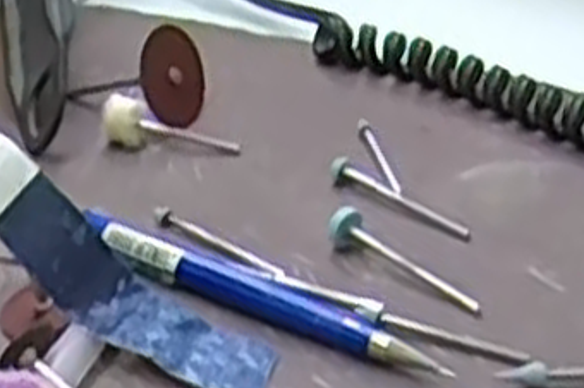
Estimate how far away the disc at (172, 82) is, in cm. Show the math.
Edge pixels: (172, 24), (171, 127)
True span ≈ 3.2 cm
Span in the image = √((172 − 171)² + (127 − 24)²) = 103 px
Focal length ≈ 1270 px
Depth = focal length × true span ÷ span in the image = 1270 × 3.2 ÷ 103 = 39.5 cm
